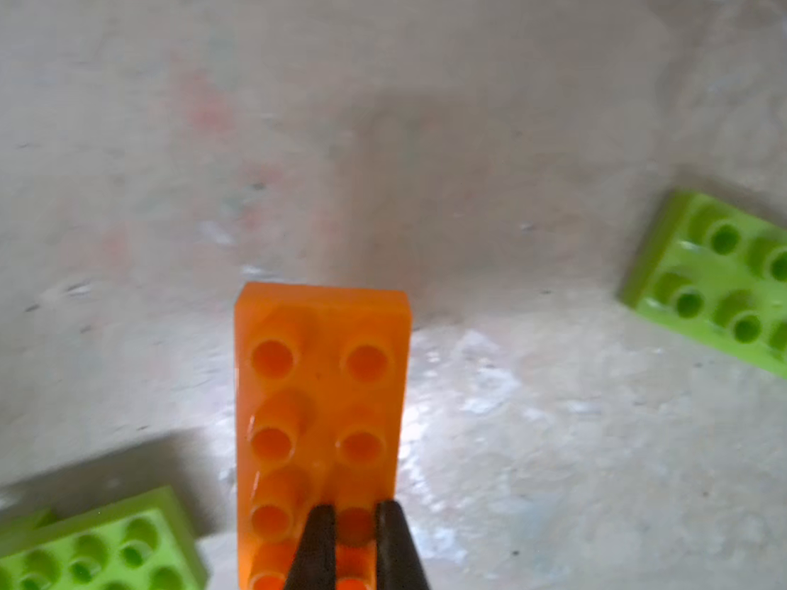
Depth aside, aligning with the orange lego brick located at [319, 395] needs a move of 0.6 cm to the left and 2.8 cm up.
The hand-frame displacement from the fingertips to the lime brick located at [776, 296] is 10.7 cm to the right, 2.6 cm up and 4.3 cm forward.
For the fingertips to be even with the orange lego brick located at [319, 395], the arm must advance 0.5 cm.
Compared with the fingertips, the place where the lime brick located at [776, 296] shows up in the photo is higher.
